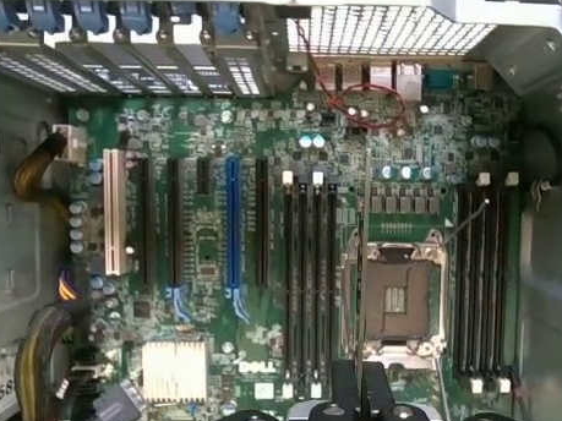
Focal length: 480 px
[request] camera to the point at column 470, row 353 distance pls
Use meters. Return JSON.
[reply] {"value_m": 0.338}
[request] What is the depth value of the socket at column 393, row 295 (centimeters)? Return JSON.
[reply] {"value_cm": 34.1}
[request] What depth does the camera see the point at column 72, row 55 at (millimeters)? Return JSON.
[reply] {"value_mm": 259}
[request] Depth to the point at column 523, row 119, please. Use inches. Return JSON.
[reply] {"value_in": 13.1}
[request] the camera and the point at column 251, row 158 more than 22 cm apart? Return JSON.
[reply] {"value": true}
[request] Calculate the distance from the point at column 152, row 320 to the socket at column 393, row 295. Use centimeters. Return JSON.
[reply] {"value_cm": 17.4}
